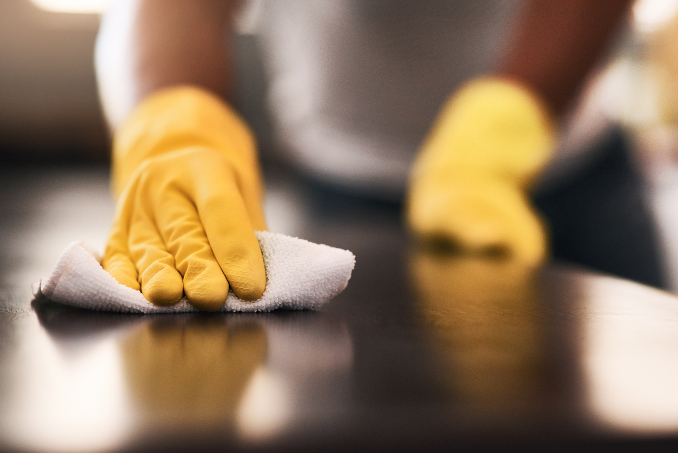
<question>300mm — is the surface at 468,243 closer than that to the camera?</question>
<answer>No.</answer>
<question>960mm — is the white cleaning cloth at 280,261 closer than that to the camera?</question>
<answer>Yes.</answer>
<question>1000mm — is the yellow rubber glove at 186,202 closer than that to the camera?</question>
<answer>Yes.</answer>
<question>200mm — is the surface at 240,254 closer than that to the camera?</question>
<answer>No.</answer>
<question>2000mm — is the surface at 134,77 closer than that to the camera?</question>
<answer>Yes.</answer>
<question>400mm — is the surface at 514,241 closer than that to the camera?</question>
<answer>No.</answer>
